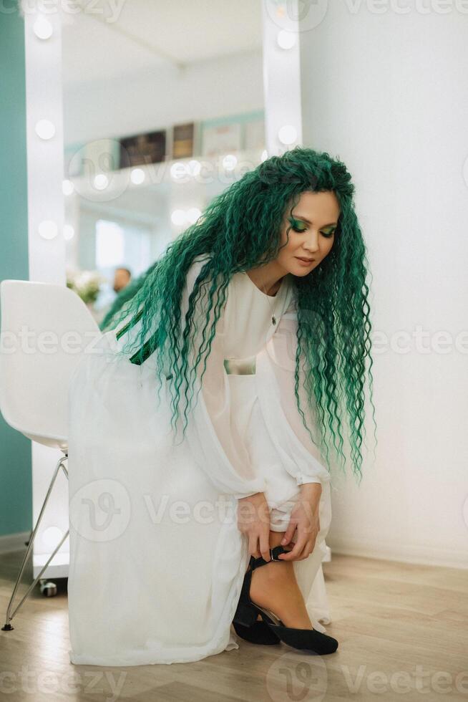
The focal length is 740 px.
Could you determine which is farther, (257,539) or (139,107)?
(139,107)

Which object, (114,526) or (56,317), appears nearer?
(114,526)

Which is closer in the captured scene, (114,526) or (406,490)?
(114,526)

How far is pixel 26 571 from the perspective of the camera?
7.41 feet

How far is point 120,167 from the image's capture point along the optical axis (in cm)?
301

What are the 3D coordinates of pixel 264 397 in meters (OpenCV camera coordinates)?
(0.07, 0.10, 1.64)

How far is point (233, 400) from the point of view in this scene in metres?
1.65

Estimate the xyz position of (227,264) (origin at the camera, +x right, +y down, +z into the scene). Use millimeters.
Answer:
(-12, -176, 1508)

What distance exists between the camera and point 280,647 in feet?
5.14

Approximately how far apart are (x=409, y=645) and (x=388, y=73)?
1.79 m

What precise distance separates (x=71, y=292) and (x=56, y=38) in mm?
843

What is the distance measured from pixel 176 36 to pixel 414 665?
234cm

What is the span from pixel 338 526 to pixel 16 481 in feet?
3.71

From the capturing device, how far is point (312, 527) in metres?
1.53

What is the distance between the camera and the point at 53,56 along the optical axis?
2.32m

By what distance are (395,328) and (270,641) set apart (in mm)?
1171

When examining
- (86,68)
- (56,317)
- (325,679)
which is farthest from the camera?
(86,68)

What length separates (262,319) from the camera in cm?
167

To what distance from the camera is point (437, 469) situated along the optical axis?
91.9 inches

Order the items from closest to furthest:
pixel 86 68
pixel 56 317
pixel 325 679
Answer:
pixel 325 679 → pixel 56 317 → pixel 86 68

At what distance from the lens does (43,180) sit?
7.53 ft

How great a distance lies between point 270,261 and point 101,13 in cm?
174

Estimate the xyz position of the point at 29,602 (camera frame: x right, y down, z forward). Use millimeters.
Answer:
(-549, 676, 1983)
